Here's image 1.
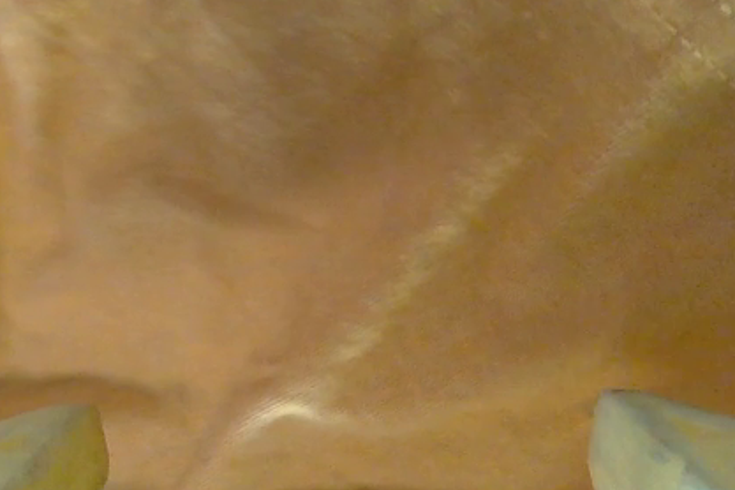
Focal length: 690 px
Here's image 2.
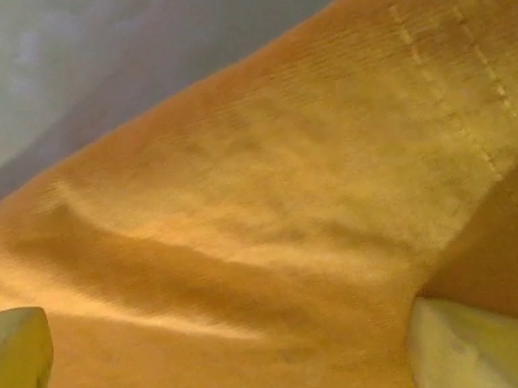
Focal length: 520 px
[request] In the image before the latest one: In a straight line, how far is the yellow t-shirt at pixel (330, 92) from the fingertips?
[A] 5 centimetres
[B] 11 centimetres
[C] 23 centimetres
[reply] [A]
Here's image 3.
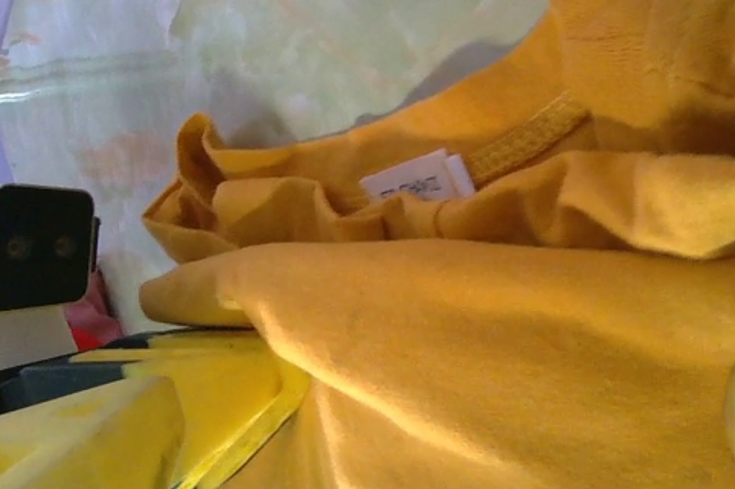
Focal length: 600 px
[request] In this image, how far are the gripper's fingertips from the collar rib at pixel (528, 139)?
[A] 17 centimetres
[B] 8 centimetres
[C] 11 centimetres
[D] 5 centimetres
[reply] [D]
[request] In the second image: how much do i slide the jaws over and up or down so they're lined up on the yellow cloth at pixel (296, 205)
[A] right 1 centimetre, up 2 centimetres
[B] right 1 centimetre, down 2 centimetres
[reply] [A]
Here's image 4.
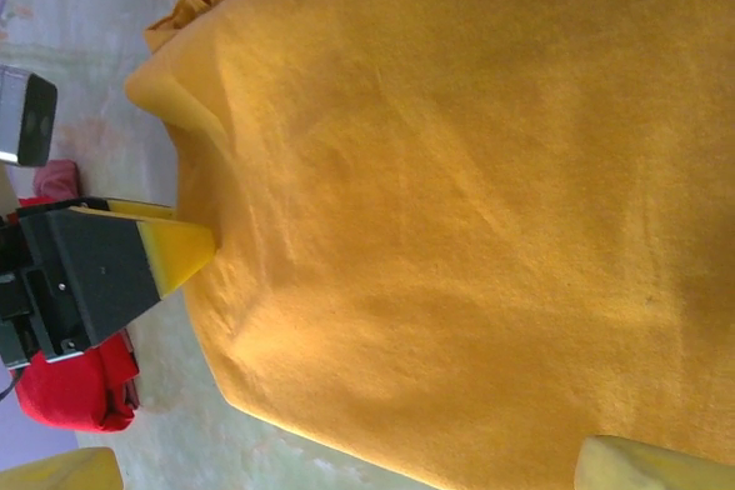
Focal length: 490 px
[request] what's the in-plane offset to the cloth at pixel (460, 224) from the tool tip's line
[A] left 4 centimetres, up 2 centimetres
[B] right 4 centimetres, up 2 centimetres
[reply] [B]
